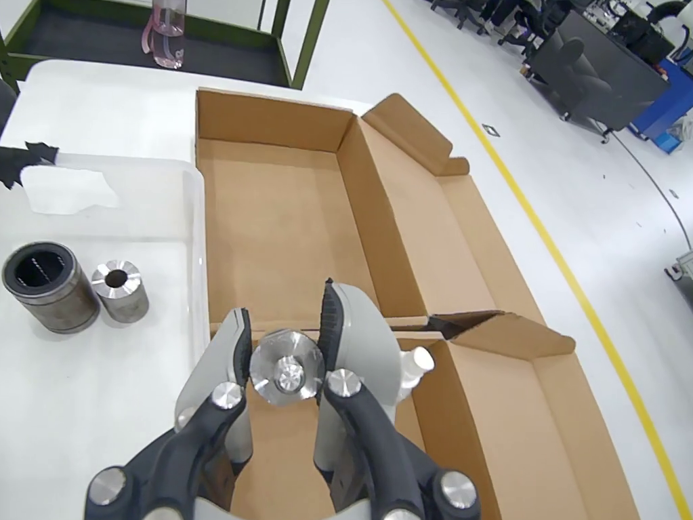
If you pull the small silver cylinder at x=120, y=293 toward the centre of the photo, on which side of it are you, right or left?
right
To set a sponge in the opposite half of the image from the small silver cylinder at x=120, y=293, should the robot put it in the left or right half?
right
